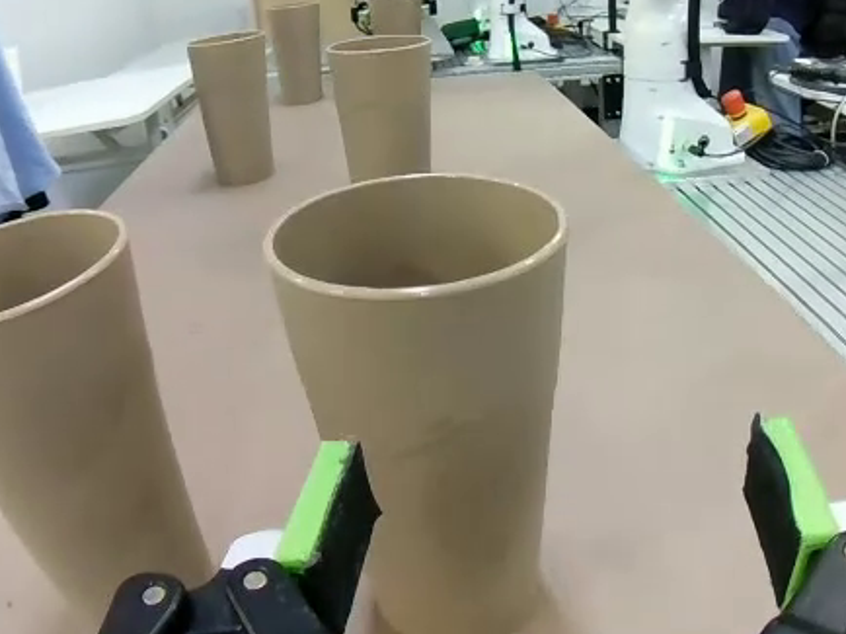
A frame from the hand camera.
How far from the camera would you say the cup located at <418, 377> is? Approximately 171 millimetres.
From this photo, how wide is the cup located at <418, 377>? Approximately 72 millimetres.
